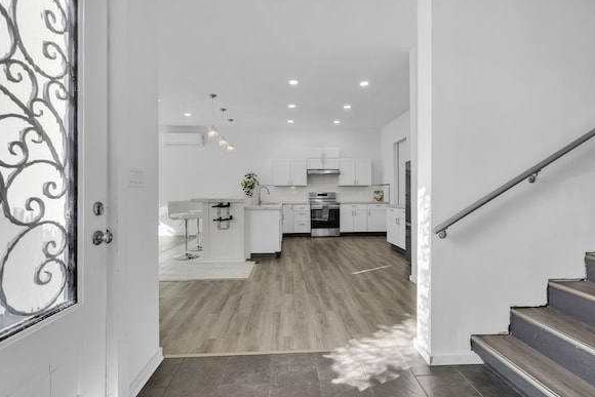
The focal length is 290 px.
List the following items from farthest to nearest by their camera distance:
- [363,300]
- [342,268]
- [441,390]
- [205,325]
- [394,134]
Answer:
1. [394,134]
2. [342,268]
3. [363,300]
4. [205,325]
5. [441,390]

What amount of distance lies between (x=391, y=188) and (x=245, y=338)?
19.2ft

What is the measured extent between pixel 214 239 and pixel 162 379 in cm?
299

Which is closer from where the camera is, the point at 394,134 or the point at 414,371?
the point at 414,371

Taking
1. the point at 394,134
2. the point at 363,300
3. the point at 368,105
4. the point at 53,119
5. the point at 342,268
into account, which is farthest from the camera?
the point at 394,134

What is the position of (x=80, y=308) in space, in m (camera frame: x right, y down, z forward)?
(-0.92, 0.46, 1.23)

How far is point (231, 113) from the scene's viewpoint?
6122 millimetres

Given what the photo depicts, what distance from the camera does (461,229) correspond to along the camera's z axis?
1.83 metres

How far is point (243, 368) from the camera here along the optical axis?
5.81ft

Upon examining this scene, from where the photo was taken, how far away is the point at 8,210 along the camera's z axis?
951 mm

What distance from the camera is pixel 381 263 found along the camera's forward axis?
177 inches

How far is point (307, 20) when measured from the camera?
280 centimetres

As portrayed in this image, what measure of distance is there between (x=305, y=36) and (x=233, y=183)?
4978mm

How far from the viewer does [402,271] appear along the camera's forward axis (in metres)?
4.02

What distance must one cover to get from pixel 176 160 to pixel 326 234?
14.0 ft

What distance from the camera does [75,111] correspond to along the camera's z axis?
1226 millimetres

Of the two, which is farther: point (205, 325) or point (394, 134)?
point (394, 134)

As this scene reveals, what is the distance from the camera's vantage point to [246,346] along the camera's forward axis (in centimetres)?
203

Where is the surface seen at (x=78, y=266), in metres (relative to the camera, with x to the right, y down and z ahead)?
(-0.92, 0.29, 1.23)

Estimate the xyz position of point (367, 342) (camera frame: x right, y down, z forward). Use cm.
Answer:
(51, 104, 207)

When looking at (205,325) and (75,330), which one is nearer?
(75,330)

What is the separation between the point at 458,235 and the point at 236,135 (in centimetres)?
660

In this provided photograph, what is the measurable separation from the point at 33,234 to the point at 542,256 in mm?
2687
